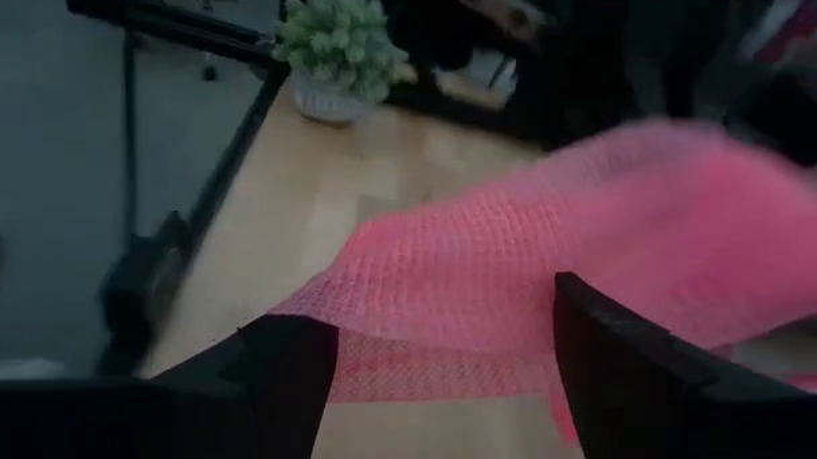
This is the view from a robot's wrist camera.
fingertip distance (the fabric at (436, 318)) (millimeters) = 8
